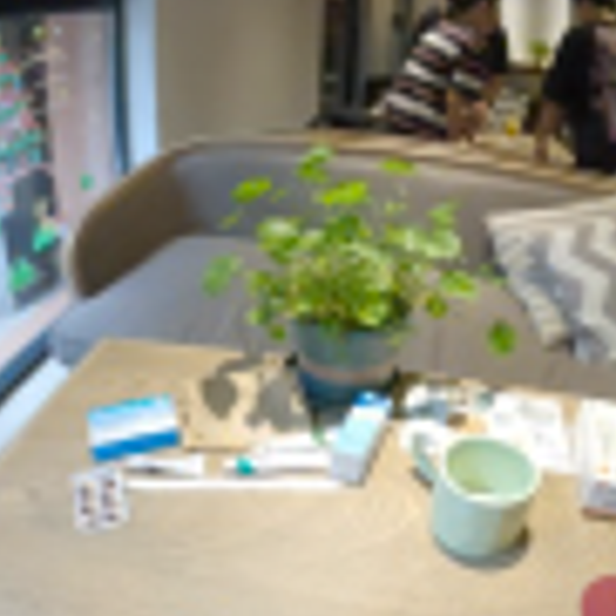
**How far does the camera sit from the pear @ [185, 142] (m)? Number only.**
not in this picture

